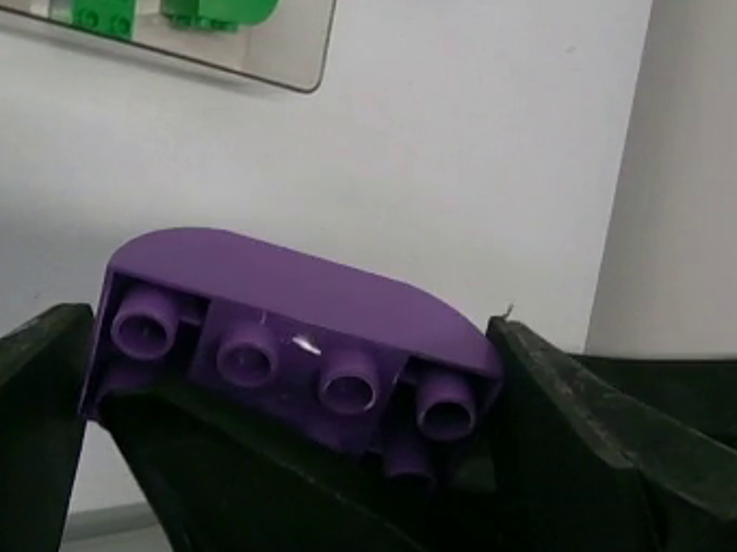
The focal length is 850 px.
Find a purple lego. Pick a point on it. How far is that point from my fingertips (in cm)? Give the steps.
Where the fingertips would meet: at (285, 332), depth ≈ 14.9 cm
Purple lego: at (347, 353), depth ≈ 12.4 cm
Forward = object depth − fingertip depth = 12.4 − 14.9 = -2.5 cm
Right of the fingertips ≈ 1.0 cm
Down from the fingertips ≈ 0.0 cm
Straight-line distance = √(forward² + right² + down²) = √((-2.5)² + 1.0² + 0.0²) = 2.7 cm
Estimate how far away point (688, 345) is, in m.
0.77
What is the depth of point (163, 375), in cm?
12.6
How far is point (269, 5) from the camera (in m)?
0.42
